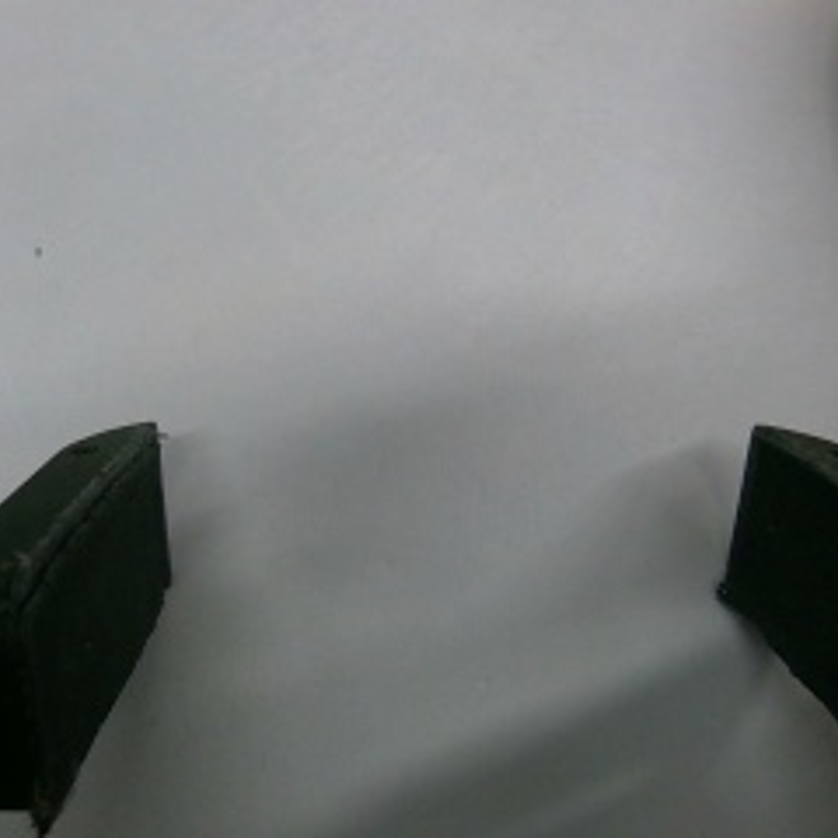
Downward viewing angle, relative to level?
64 deg.

